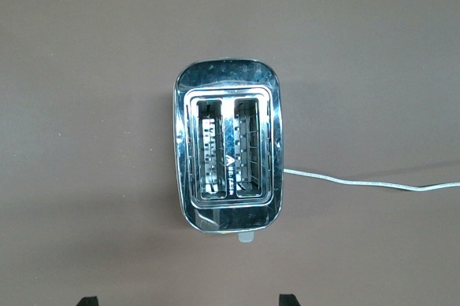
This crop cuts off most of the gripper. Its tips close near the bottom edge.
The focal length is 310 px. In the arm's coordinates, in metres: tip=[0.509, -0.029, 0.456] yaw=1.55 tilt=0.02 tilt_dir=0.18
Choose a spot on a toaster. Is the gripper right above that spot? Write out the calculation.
Toaster: at (228, 165)
Going straight down, the gripper lands at: (199, 205)
Gap right in the picture ≈ 0.041 m
Gap up in the picture ≈ 0.057 m
Picture right, in the arm's axes = (cos(yaw), sin(yaw)) = (cos(1.55), sin(1.55)) = (0.021, 1.000)
Picture up, in the arm's axes = (-sin(yaw), cos(yaw)) = (-1.000, 0.021)
Move = gap right * picture right + gap up * picture up = 0.041 * (0.021, 1.000) + 0.057 * (-1.000, 0.021) = (-0.056, 0.042) m
New position = tip + move = (0.509, -0.029) + (-0.056, 0.042) = (0.453, 0.013) m
Length of the move = sqrt((-0.056)^2 + 0.042^2) = 0.070 m
Lined up (within 0.02 m)? 0.070 >= 0.02, so no
